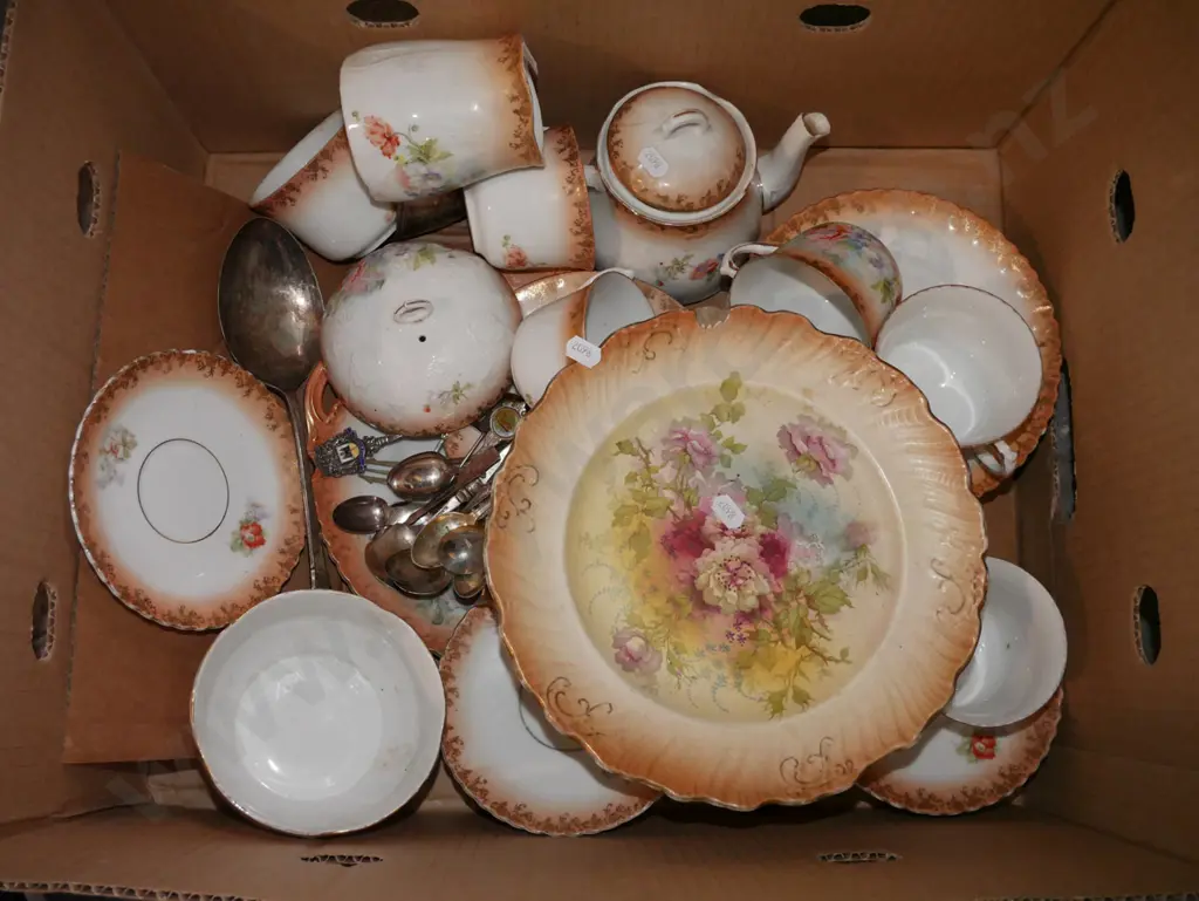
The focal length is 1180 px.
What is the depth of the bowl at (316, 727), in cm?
61.7
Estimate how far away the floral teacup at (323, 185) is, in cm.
68.5
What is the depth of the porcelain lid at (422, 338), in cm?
67.2
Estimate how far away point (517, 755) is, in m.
0.621
